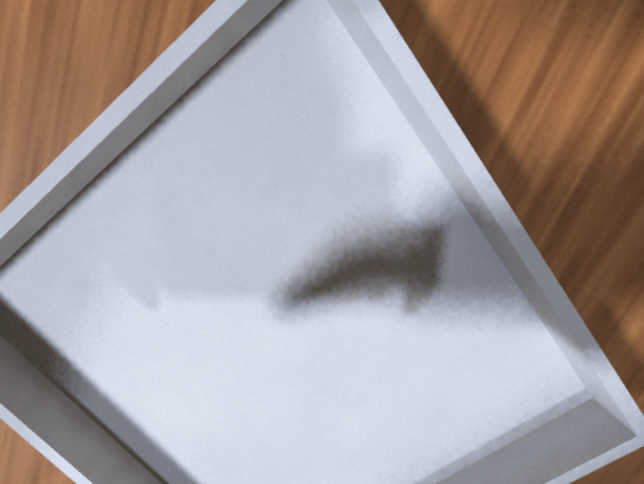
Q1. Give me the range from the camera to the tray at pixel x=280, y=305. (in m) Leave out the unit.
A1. 0.153

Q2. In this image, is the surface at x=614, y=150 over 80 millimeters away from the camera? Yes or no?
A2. Yes

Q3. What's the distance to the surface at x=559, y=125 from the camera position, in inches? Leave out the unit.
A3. 5.8

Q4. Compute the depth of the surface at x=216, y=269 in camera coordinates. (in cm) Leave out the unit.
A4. 14.8

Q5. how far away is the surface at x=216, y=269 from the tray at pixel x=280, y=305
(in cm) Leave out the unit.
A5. 2.9

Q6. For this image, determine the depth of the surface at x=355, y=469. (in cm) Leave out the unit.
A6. 17.4

